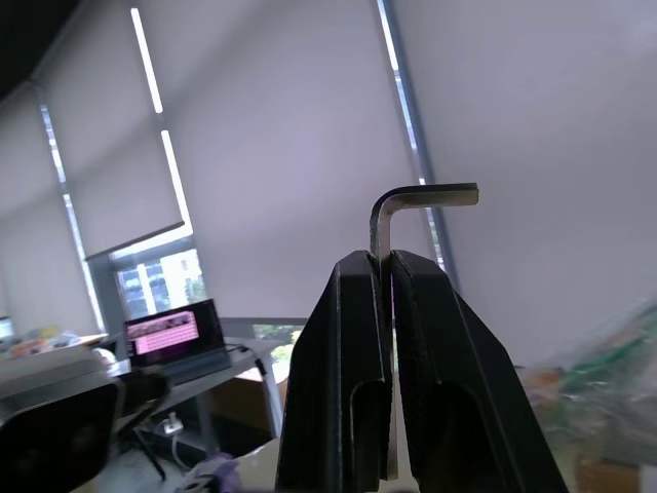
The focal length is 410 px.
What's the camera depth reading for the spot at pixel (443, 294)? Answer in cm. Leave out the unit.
7.4

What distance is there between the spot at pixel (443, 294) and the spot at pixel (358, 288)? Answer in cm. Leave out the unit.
1.6

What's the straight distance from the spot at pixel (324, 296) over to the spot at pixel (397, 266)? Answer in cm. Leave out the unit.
2.0

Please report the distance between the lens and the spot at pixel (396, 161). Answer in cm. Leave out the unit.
97.5

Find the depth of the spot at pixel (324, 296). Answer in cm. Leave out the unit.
7.8

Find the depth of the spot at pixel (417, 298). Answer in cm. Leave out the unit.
7.3

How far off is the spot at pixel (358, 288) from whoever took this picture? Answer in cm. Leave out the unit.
7.5

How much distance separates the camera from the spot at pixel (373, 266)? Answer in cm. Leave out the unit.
9.0

